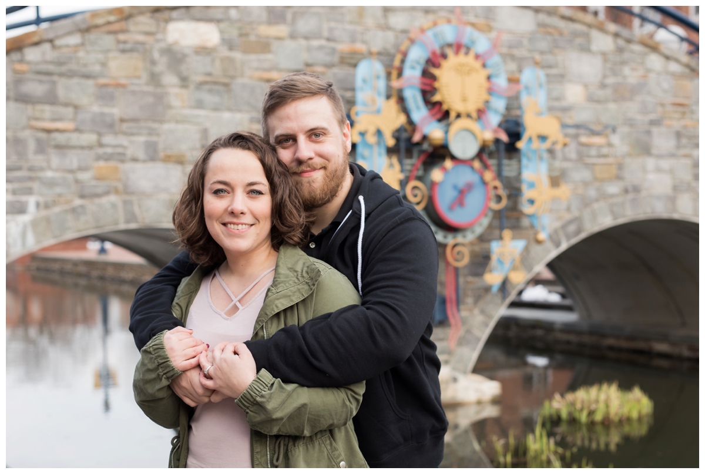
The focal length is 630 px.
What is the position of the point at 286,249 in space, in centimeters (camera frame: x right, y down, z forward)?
(-15, 3, 142)

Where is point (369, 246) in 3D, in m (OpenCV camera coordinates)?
(0.04, 0.02, 1.43)

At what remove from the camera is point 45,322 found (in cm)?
1243

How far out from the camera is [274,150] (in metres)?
1.48

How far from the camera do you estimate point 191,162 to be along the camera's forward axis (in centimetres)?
459

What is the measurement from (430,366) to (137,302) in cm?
72

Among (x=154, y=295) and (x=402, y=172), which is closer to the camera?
(x=154, y=295)

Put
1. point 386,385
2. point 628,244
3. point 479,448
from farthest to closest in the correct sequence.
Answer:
1. point 628,244
2. point 479,448
3. point 386,385

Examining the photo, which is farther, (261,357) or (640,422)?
(640,422)

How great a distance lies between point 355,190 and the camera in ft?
5.24

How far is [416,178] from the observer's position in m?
5.36

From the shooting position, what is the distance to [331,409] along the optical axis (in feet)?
4.15

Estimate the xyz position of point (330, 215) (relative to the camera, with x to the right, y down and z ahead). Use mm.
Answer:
(-57, -56, 1615)

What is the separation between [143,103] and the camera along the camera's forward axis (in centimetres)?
449

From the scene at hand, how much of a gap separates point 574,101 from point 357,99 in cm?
212

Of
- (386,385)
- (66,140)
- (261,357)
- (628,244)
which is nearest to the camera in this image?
(261,357)

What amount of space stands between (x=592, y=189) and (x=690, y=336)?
12.5 ft

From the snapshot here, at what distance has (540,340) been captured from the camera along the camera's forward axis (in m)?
10.4

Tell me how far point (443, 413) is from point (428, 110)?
4.00 meters

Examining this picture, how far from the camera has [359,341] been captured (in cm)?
124

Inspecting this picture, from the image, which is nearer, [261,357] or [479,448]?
[261,357]

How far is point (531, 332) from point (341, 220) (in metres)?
9.63

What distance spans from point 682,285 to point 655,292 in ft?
1.53
